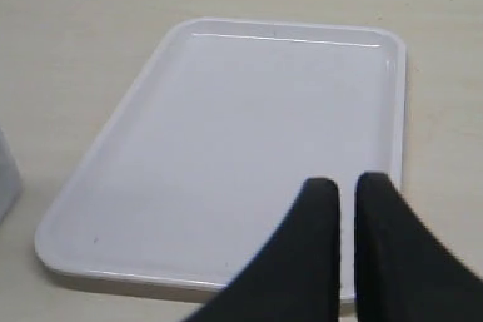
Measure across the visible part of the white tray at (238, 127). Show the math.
Physical size ≈ 20.5 cm
Edge pixels: (90, 148), (402, 171)
Size in pixels = √((402 − 90)² + (171 − 148)²) = 313 px
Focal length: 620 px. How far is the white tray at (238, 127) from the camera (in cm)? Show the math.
Distance = focal length × physical size / size in pixels = 620 × 20.5 / 313 = 40.6 cm
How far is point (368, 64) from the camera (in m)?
0.51
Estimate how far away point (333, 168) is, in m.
0.41
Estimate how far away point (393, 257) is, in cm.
8.3
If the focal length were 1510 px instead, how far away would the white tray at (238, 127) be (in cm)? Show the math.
Distance = focal length × physical size / size in pixels = 1510 × 20.5 / 313 = 98.9 cm
